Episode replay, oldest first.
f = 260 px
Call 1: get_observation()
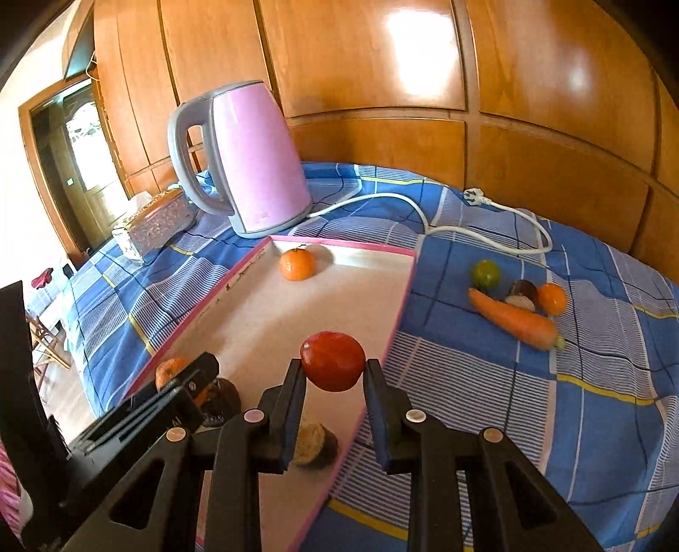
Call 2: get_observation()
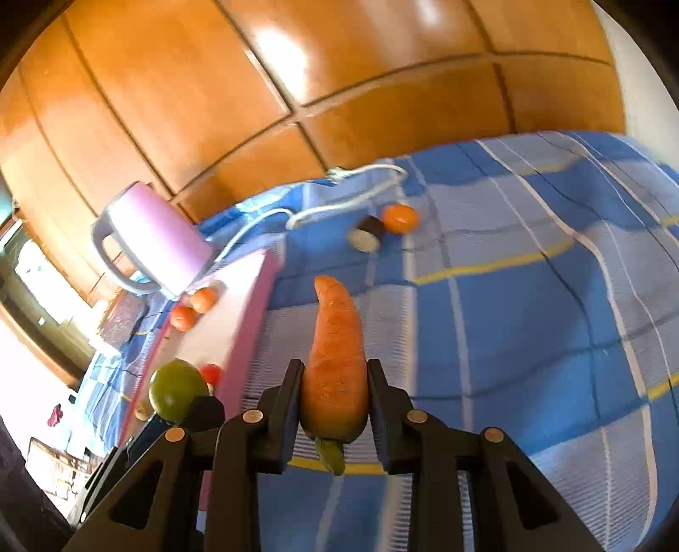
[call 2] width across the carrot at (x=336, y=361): 26 mm
